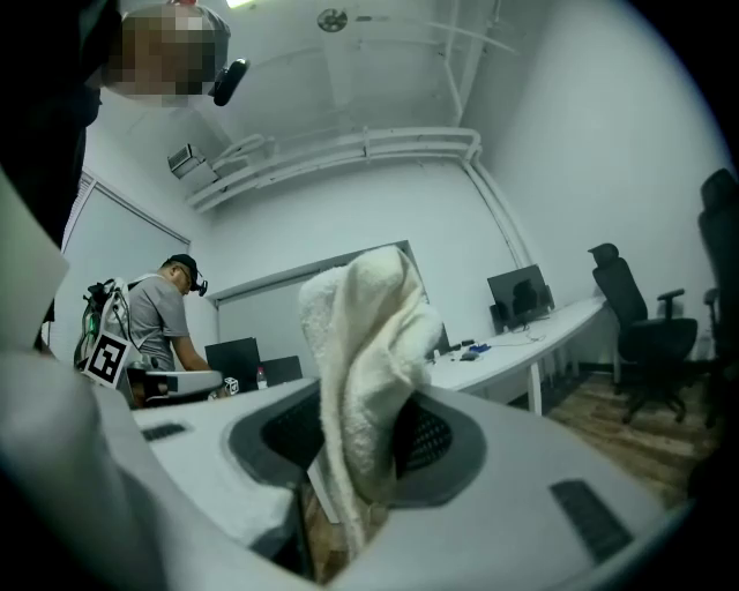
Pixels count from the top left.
Operator: Would pixel (330, 177) be farther from the viewpoint than pixel (298, 352)? Yes or no?
Robot: Yes
Operator: Is pixel (396, 159) less than 0.82 m out from the lens? Yes or no?
Robot: No
Operator: Depth to pixel (222, 200), please.
Robot: Around 1.48 m
Operator: How far off is pixel (483, 203) from pixel (234, 260)?
Robot: Around 2.73 m
Operator: How far apart are pixel (298, 352) and pixel (374, 137) in real space, point to point?
Robot: Around 2.11 m
Operator: Find the distance between pixel (396, 159) and pixel (330, 177).
Robot: Around 0.81 m
Operator: Along the viewing direction, how far away is pixel (483, 203)?
Robot: Around 1.56 m
